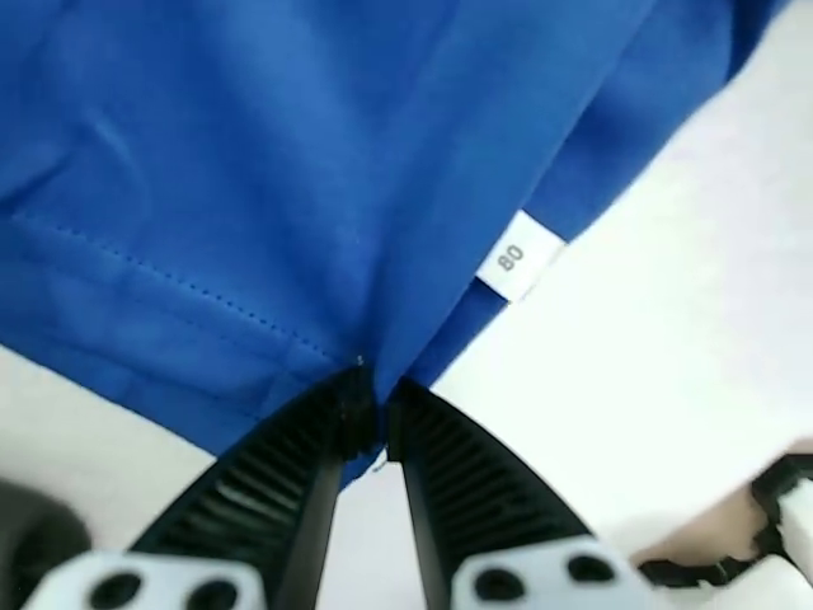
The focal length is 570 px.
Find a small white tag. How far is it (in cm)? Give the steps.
Pixel: (526, 248)
Edges: (495, 290), (542, 226)
Size in the image = √((542 - 495)² + (290 - 226)²) = 79 px
True size ≈ 1.7 cm
Distance = focal length · true size / size in the image = 570 · 1.7 / 79 = 12.3 cm
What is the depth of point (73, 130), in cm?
10.6
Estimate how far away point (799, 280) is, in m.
0.13
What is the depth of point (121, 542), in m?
0.15
